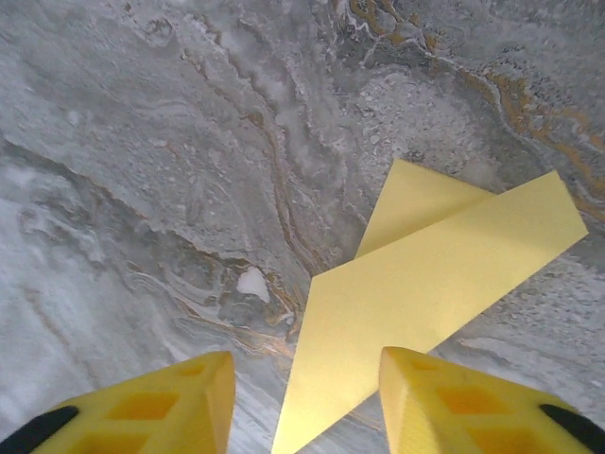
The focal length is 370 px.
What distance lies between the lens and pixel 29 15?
0.872ft

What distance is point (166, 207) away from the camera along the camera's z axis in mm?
230

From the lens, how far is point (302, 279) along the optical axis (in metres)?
0.196

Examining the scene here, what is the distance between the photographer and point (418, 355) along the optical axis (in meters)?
0.084

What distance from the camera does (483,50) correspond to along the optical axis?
0.492ft

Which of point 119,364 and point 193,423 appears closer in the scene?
point 193,423

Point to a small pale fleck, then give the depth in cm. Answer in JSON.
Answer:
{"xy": [253, 282], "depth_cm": 20.9}

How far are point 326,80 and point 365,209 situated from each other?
6.5 centimetres

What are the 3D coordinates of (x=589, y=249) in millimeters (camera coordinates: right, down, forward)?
(111, 8, 142)

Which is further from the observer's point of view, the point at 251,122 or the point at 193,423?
the point at 251,122

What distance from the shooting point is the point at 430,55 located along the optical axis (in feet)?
0.520

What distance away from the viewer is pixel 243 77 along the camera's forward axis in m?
0.198

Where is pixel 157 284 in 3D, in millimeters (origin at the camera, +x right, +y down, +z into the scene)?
(-96, 37, 241)

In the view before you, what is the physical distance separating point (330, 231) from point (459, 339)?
0.255 ft

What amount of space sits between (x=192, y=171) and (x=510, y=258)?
0.562 ft

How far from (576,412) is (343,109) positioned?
0.485 ft

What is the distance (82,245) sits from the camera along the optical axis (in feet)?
0.879

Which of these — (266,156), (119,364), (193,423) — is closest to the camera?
(193,423)
